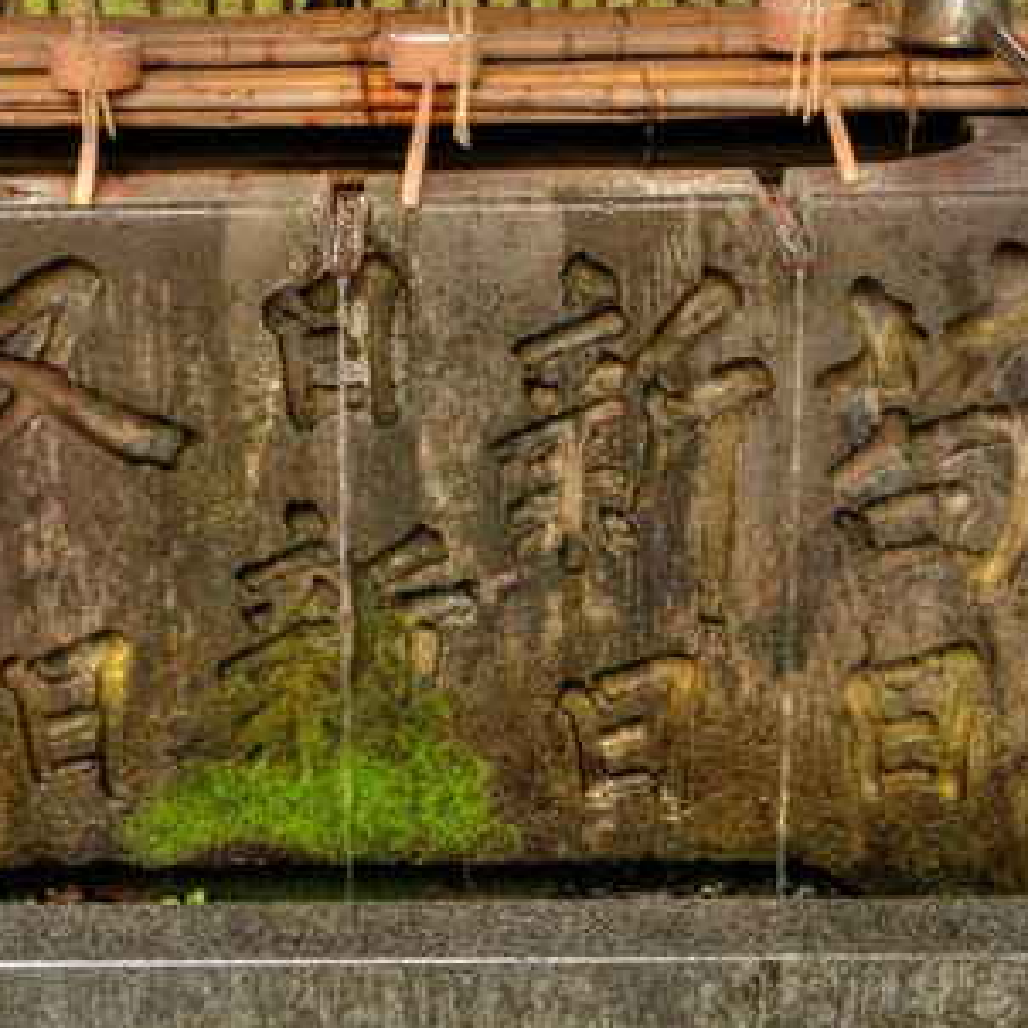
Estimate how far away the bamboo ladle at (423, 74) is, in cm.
403.9
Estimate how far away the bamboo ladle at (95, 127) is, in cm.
406.2
